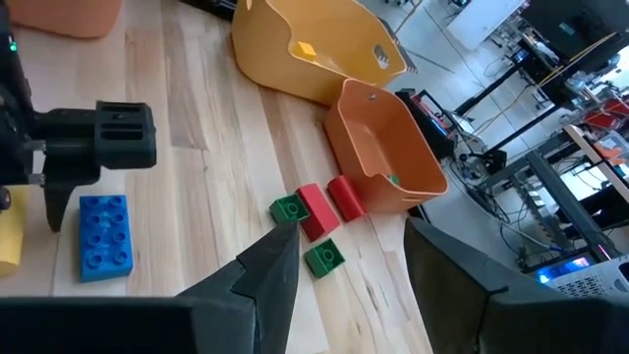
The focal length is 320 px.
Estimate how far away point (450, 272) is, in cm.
7.1
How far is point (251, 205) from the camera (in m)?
0.358
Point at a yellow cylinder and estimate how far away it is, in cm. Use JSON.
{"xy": [14, 215], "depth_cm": 21.9}
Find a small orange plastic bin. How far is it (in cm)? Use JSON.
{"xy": [378, 143], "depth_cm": 57.6}
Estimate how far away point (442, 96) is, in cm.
353.8
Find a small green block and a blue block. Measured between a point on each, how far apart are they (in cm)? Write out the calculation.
Small green block: at (324, 257), depth ~ 34.7 cm
Blue block: at (105, 235), depth ~ 24.2 cm
Difference in the image plane ~ 17.5 cm
Depth difference = 34.7 - 24.2 = 10.5 cm
Straight-line distance = sqrt(difference in the image plane**2 + depth difference**2) = sqrt(17.5**2 + 10.5**2) = 20.4 cm
